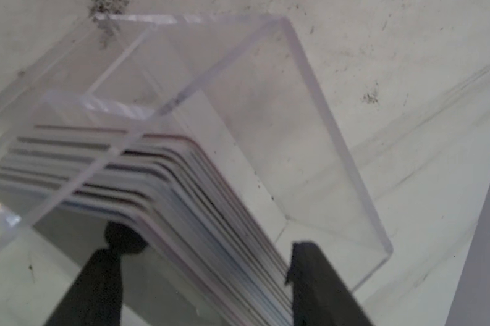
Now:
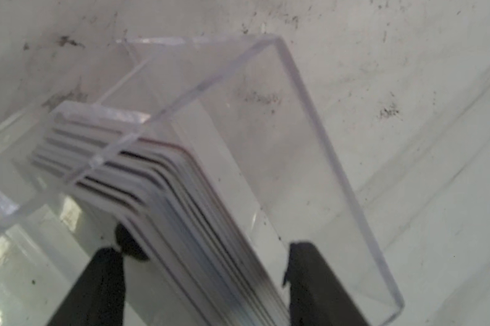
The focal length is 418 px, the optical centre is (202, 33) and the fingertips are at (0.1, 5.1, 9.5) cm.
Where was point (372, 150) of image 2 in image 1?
[350, 129]
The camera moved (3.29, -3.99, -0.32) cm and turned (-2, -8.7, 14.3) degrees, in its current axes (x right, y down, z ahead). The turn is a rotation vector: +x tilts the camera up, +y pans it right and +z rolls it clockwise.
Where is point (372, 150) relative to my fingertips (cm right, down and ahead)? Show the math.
Same point in image 1: (350, 129)
Lens distortion: small
Corrected for the turn = (350, 129) rotated by (2, 8.7, -14.3) degrees = (444, 70)
Shift in y = 70 - 150 = -80 px
Pixels from centre = 70 - 33 = 37 px
Depth = (focal length * move down - pixels from centre * move ahead) / shift = (418 * (-3.99) - 37 * (-0.32)) / (-80) = (-1667.82 - (-11.84)) / (-80) = -1655.98 / (-80) = 20.7 cm
Right of the camera: about 8.5 cm
Down from the camera: about 5.5 cm
Offset = (right, down, depth) - fingertips = (8.5, 5.5, 20.7) - (0.1, 5.1, 9.5) = (8.4, 0.4, 11.2) cm
Would the fingertips close on that exact spot? no
